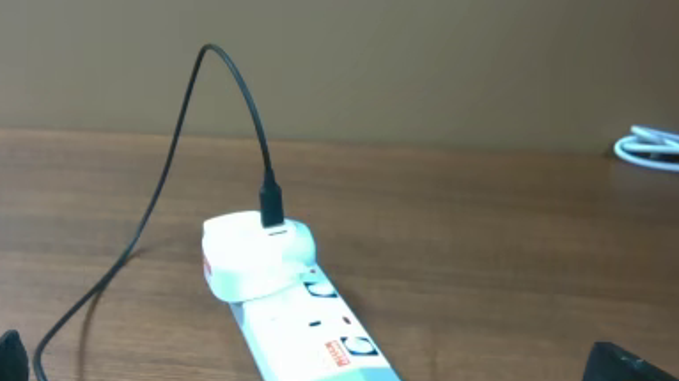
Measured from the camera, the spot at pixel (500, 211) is 52 cm away.
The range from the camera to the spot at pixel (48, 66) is 60 cm.
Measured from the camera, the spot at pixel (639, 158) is 62 cm away.
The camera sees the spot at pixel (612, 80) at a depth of 61 cm.
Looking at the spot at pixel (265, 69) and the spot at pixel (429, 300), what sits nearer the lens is the spot at pixel (429, 300).
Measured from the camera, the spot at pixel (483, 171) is 59 cm away.
